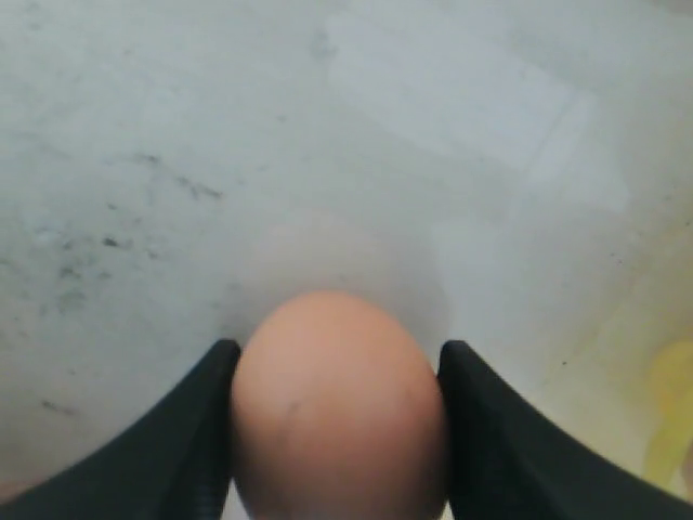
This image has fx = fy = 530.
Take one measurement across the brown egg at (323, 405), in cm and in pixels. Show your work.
Physical size ~ 3.8 cm
Edges: (232, 405), (443, 405)
Apparent size = 443 - 232 = 211 px
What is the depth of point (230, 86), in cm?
9.7
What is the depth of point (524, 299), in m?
0.119
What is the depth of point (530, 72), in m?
0.100
